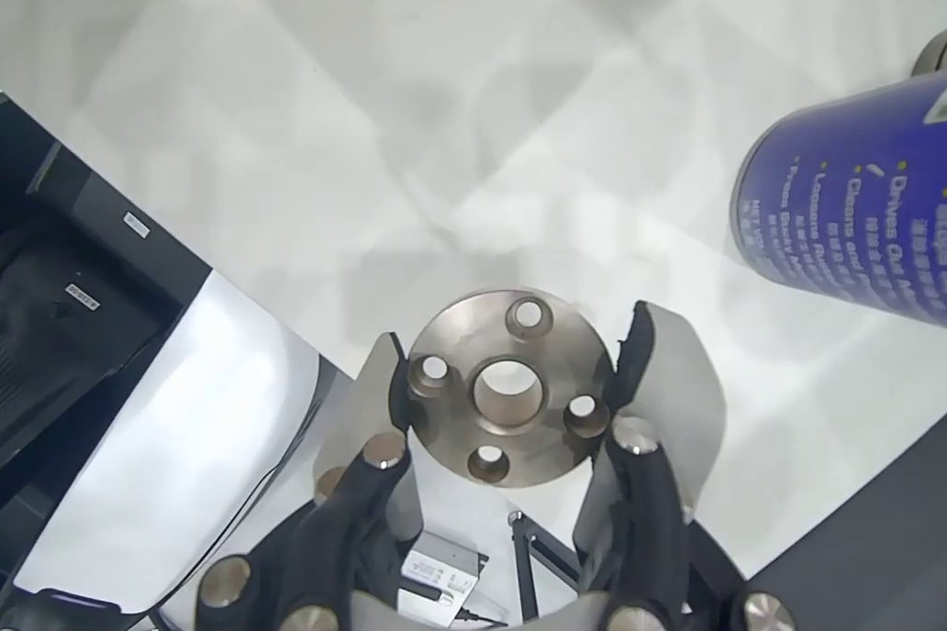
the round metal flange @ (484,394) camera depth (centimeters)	11.6
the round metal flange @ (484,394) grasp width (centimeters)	4.9
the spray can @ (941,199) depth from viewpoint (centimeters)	8.0
